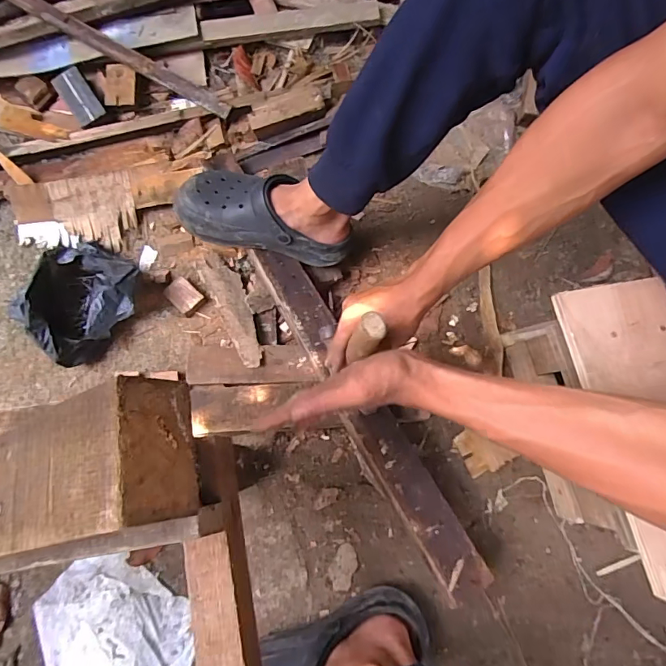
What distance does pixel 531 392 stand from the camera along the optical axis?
36.8 cm

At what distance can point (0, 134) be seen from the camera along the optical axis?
81.0cm

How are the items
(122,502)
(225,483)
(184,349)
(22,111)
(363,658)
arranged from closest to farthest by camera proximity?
(122,502)
(225,483)
(363,658)
(184,349)
(22,111)

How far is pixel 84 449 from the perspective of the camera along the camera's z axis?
7.57 inches

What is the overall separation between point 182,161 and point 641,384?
71.4cm

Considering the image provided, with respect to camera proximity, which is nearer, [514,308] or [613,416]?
[613,416]

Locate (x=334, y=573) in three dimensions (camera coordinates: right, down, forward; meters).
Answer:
(0.000, 0.316, 0.653)

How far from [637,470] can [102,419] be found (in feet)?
1.05

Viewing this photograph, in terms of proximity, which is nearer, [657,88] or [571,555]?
[657,88]

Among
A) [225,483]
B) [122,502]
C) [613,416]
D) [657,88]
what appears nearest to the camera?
[122,502]

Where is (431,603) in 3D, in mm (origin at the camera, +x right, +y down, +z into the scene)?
(127, 347, 649)

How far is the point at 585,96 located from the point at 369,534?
581mm

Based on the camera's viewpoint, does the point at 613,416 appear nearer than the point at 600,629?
Yes

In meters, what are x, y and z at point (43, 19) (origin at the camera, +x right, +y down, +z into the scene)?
(-0.520, -0.561, 0.745)

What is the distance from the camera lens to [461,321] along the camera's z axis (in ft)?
2.44

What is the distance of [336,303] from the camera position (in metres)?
0.76

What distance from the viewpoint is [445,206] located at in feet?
2.60

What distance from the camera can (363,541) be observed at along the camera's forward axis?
0.67 metres

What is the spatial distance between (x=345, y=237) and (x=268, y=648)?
52.8 cm

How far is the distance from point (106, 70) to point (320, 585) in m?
0.92

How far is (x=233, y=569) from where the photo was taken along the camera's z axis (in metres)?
0.41

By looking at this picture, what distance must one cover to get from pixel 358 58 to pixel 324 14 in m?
0.10

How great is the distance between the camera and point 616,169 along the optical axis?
0.33m
